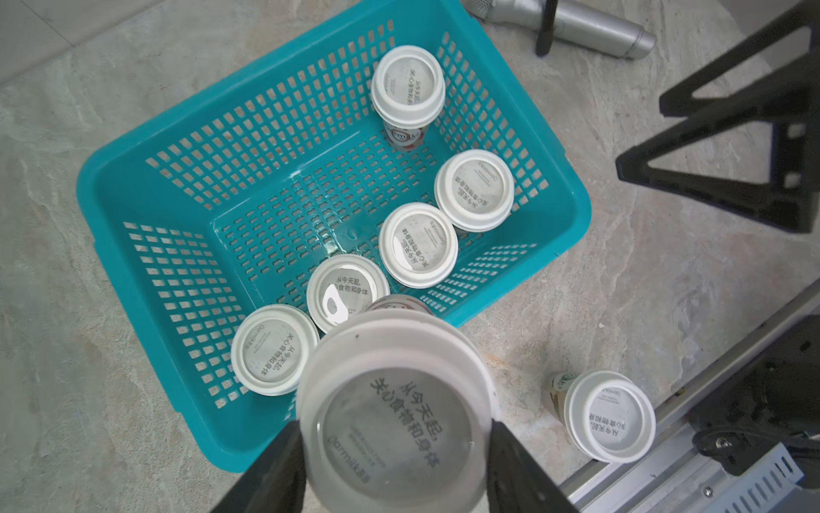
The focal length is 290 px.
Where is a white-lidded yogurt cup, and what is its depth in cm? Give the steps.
Location: (395, 382)
Edge pixels: (296, 410), (496, 410)
Size in pixels = 496 - 296 = 200 px
Real size: about 6.0 cm
Distance = focal length * real size / size in pixels = 290 * 6.0 / 200 = 8.7 cm
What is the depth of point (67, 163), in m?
0.325
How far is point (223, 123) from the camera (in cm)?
24.8
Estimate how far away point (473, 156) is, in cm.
25.7
